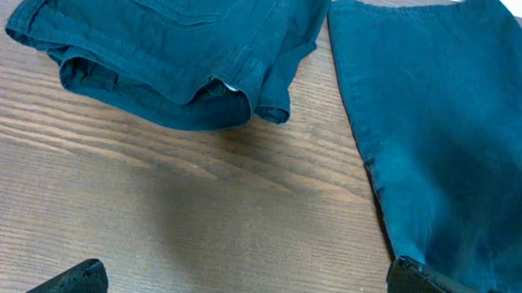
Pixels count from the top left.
<question>How far should the end effector advance along its axis to be level with the navy fabric @ x=186, y=61?
A) 15.1 cm
B) 25.0 cm
C) 9.1 cm</question>
<answer>B</answer>
<question>Am I supposed to move up or down in my camera frame to point at the navy fabric @ x=186, y=61?
A) down
B) up</question>
<answer>B</answer>
<question>Should you shift left or right to be lined up with the navy fabric @ x=186, y=61?
A) right
B) left</question>
<answer>B</answer>
